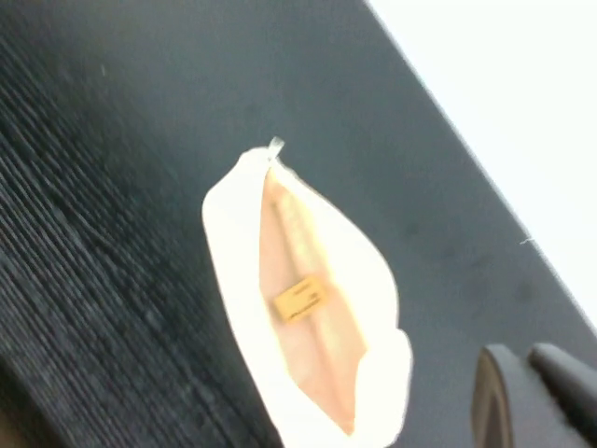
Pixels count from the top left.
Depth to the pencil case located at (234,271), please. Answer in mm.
348 mm
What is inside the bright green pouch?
The pouch is white, not green; a small orange-yellow item is inside.
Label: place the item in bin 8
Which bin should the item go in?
Bin 8
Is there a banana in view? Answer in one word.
No
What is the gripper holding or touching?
The gripper doesn't appear to be holding or touching anything.
